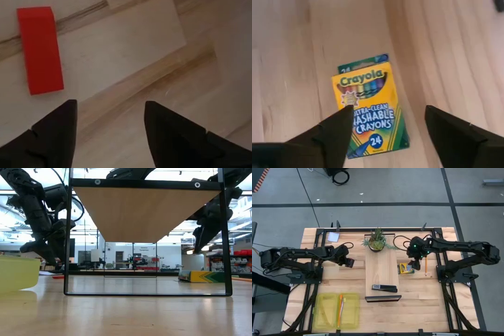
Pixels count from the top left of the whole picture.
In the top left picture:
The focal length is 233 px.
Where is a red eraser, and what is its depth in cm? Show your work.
Pixel: (39, 49)
Endpoints: (34, 7), (48, 92)
Size in pixels = sqrt((48 - 34)^2 + (92 - 7)^2) = 86 px
Actual size: about 5.0 cm
Depth = focal length * actual size / size in pixels = 233 * 5.0 / 86 = 13.5 cm
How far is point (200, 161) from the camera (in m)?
0.062
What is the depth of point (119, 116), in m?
0.163
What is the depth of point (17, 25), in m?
0.133
